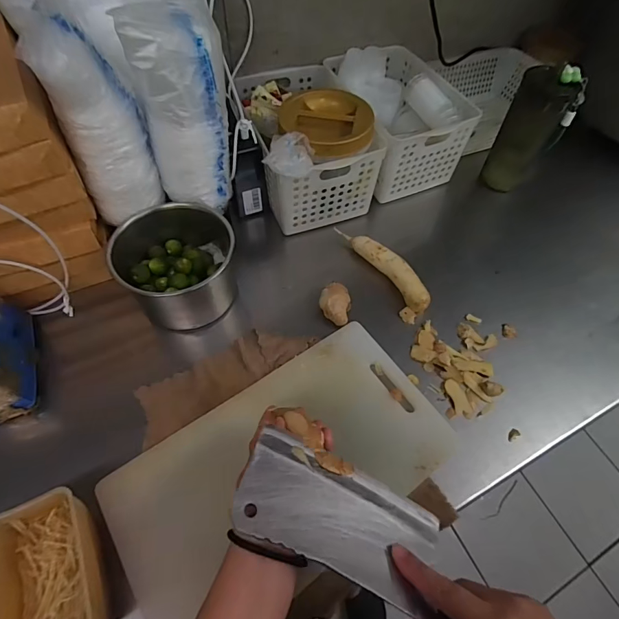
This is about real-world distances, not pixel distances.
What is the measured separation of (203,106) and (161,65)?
0.205 feet

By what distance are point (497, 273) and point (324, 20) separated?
0.511 m

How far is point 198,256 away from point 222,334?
0.404ft

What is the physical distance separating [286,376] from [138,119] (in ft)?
1.196

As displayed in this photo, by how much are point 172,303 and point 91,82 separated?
0.257m

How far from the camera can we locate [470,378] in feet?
1.697

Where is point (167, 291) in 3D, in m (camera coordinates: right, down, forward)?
(-0.185, -0.023, 0.515)

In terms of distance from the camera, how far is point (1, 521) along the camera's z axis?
374 millimetres

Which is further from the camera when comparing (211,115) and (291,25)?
(291,25)

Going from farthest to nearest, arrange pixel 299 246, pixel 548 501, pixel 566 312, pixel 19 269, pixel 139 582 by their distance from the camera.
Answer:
pixel 548 501, pixel 299 246, pixel 566 312, pixel 19 269, pixel 139 582

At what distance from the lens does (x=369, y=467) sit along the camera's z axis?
17.88 inches

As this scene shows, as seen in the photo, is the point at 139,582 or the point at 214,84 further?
the point at 214,84

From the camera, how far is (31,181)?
434 mm

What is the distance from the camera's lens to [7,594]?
0.352 metres

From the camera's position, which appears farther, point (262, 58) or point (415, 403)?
point (262, 58)

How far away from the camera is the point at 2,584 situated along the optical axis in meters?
0.353

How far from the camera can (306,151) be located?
0.532 meters

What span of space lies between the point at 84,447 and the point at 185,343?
232 millimetres

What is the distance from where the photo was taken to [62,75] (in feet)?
1.229

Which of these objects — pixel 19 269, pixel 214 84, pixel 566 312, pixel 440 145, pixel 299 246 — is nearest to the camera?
pixel 214 84

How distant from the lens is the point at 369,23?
0.686 m

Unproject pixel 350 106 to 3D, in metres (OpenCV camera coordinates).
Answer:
(0.062, -0.304, 0.575)

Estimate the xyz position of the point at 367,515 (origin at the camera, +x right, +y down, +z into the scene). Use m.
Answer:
(0.049, 0.171, 0.326)
